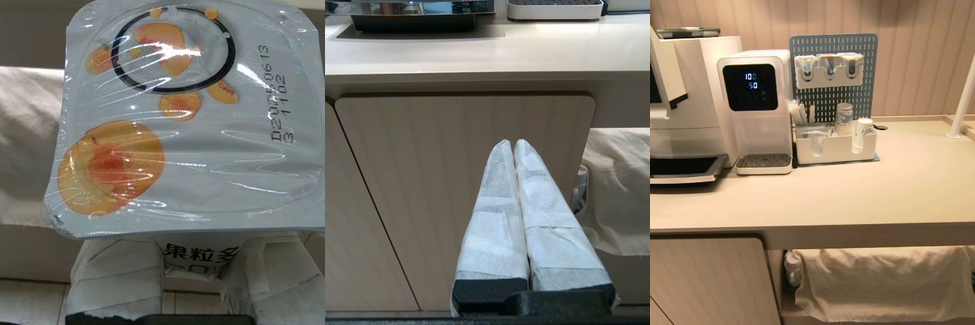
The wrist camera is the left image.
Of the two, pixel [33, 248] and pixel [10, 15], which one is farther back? The farther one is pixel [33, 248].
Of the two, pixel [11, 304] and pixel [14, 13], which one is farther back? The farther one is pixel [11, 304].
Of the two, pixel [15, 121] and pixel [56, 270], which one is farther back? The farther one is pixel [56, 270].
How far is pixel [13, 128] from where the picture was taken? 0.726 metres, roughly.
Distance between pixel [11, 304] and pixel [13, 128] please Best guess: 0.598 metres.
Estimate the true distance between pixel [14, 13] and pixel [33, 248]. Around 0.627 metres, point to point.
